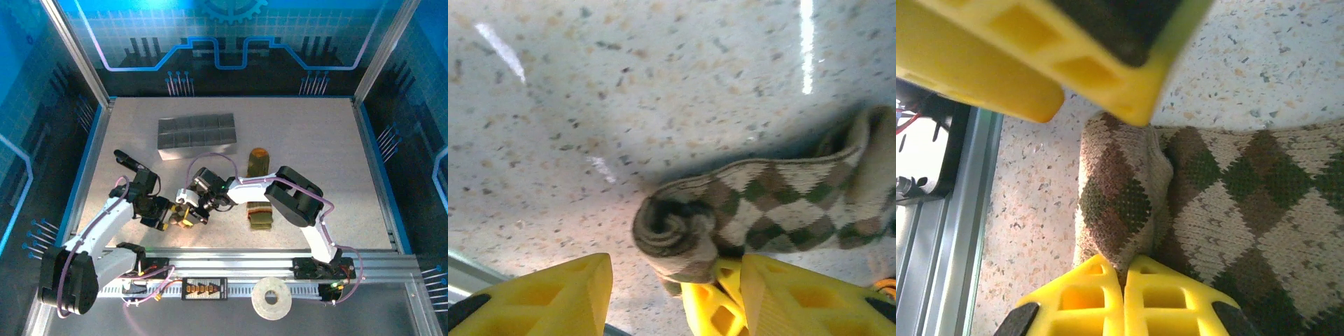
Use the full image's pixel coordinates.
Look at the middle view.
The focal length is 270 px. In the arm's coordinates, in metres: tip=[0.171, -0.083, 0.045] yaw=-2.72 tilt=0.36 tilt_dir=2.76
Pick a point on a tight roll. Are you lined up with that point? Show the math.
Tight roll: pixel (672, 234)
Where the gripper would land: (668, 241)
Gap right in the picture ≈ 0.002 m
Gap up in the picture ≈ 0.002 m
Picture right, in the arm's axes = (cos(yaw), sin(yaw)) = (cos(-2.72), sin(-2.72)) = (-0.912, -0.409)
Picture up, in the arm's axes = (-sin(yaw), cos(yaw)) = (0.409, -0.912)
Move = gap right × picture right + gap up × picture up = 0.002 × (-0.912, -0.409) + 0.002 × (0.409, -0.912) = (-0.001, -0.003) m
Target = tip + move = (0.171, -0.083) + (-0.001, -0.003) = (0.170, -0.086) m
Length of the move = √((-0.001)² + (-0.003)²) = 0.003 m
Lined up (within 0.02 m)? 0.003 < 0.02, so yes
